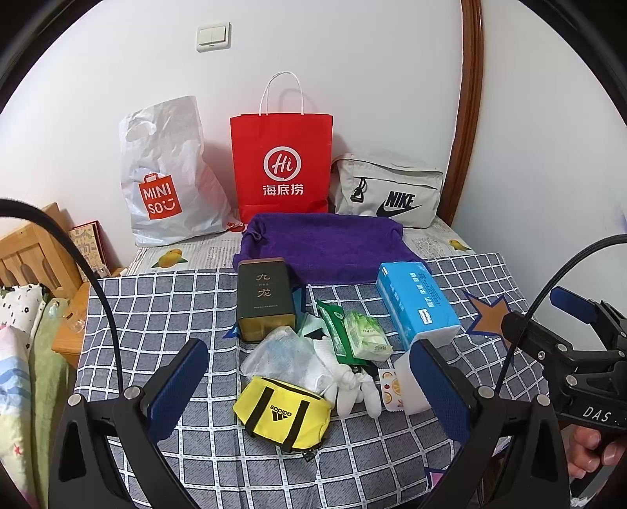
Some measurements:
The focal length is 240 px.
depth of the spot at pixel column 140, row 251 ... 49.4 cm.
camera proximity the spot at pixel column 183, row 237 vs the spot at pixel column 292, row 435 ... The spot at pixel column 292, row 435.
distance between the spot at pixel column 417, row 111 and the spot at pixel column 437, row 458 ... 85.8 cm.
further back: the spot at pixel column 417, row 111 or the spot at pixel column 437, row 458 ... The spot at pixel column 417, row 111.
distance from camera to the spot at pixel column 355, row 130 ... 61.2 cm.
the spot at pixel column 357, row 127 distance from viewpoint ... 60.6 cm.
